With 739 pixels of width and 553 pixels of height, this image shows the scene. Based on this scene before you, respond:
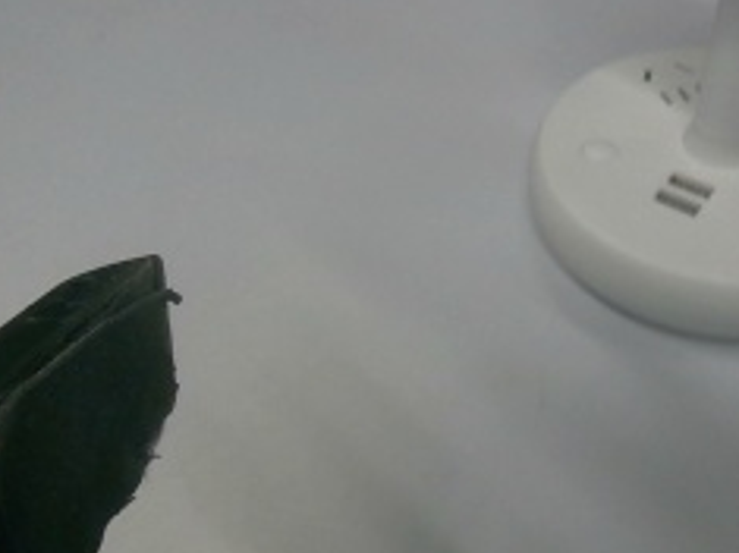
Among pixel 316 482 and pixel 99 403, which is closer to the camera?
pixel 99 403

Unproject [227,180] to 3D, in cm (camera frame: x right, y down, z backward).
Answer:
(-5.6, -3.9, -27.6)

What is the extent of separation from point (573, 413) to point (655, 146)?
8.9cm

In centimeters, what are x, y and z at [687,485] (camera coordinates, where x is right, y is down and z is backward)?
(8.1, 5.3, -17.1)

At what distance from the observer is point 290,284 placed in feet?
0.774

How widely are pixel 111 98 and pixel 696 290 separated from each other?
272 mm

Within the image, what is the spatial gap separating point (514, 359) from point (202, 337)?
0.100 metres

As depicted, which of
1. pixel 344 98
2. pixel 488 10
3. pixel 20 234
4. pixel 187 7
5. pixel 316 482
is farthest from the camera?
pixel 187 7

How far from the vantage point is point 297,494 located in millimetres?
187

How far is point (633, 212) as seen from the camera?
0.636ft

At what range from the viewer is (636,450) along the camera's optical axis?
0.587 feet

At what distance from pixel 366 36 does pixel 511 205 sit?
0.139 m

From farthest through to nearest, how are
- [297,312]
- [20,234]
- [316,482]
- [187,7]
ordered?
[187,7], [20,234], [297,312], [316,482]

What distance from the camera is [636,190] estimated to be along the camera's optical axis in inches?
7.85

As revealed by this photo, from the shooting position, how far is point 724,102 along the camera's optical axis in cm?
18.5

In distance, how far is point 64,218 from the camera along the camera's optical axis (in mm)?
277

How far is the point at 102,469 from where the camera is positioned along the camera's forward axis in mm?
75

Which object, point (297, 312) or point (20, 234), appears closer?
point (297, 312)

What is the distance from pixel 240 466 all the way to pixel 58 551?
0.130 metres

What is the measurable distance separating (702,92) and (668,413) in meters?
0.093

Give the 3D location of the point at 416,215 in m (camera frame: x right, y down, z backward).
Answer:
(0.018, -0.022, -0.248)

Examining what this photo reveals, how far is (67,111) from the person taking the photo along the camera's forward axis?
0.326 metres

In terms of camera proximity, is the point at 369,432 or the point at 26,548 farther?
the point at 369,432
